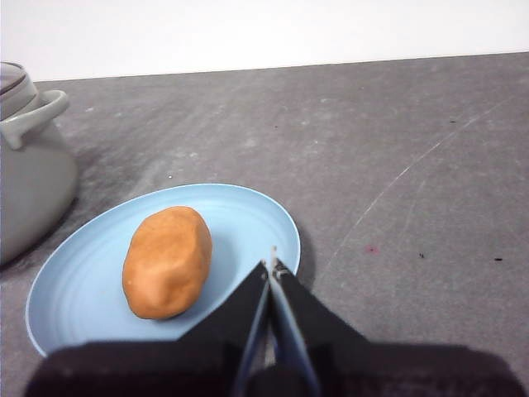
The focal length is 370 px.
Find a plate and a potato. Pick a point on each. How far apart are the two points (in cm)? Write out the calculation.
Plate: at (82, 272), depth ≈ 30.4 cm
Potato: at (167, 260), depth ≈ 23.3 cm
Gap across the image ≈ 9.1 cm
Depth gap = 30.4 − 23.3 = 7.1 cm
Distance = √(gap across the image² + depth gap²) = √(9.1² + 7.1²) = 11.5 cm
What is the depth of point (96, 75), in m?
0.874
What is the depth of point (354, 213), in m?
0.339
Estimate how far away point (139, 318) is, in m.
0.263
